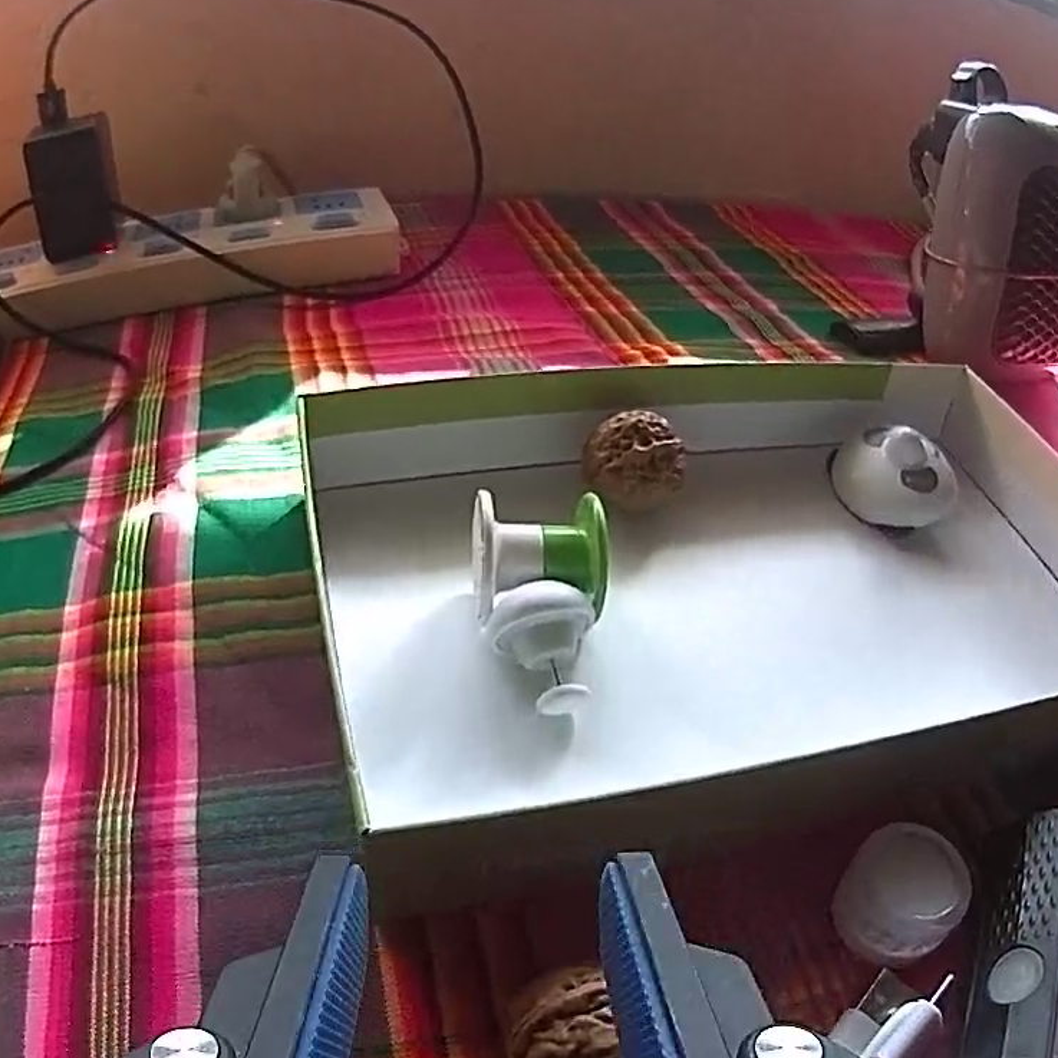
Question: With the walnut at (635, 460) in the right hand and the green-rimmed box at (785, 661) in the left, each pinched across its width, which hand has the larger gap between its fingers, left arm or right arm?
Answer: left arm

Question: If the arm's fingers were set just wide enough for the green-rimmed box at (785, 661), would they be too narrow for the walnut?
Answer: no

Question: If the camera focused exactly on the black remote, would the walnut be blurred because it lies behind the focus or in front of the focus?
Answer: behind the focus

